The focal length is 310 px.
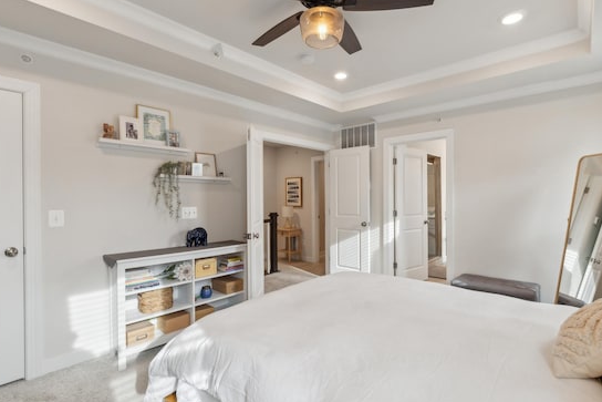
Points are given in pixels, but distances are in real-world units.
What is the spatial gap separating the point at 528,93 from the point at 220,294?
3.85 meters

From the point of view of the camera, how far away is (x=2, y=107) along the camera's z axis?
2.33 m

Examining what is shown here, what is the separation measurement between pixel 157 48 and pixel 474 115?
332cm

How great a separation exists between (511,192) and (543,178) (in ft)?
1.03

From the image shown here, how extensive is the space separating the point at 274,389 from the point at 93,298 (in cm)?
228

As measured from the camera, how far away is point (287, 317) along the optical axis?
159 cm

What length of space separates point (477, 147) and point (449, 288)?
7.13 feet

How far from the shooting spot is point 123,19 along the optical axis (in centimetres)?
232

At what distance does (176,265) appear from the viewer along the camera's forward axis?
2.95 m

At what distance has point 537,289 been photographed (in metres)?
2.87

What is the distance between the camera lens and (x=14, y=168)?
2.37m

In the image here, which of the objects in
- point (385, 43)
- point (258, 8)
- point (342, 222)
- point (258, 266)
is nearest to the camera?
point (258, 8)

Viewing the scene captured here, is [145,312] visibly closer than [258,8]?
No

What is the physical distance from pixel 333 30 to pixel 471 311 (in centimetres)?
174

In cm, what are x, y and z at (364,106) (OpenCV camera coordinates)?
(82, -120, 393)

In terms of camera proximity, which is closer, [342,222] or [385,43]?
[385,43]

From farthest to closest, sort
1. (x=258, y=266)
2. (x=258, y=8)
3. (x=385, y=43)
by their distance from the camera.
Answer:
(x=258, y=266) > (x=385, y=43) > (x=258, y=8)

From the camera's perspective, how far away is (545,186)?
304 cm

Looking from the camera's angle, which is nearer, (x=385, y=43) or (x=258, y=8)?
(x=258, y=8)

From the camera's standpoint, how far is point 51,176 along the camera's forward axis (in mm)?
2504

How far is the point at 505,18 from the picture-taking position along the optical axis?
2298 mm

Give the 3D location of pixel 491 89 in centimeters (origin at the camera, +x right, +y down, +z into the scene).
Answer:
(205, -120, 321)

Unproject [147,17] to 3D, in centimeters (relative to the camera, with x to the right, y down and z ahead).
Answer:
(-114, -138, 241)
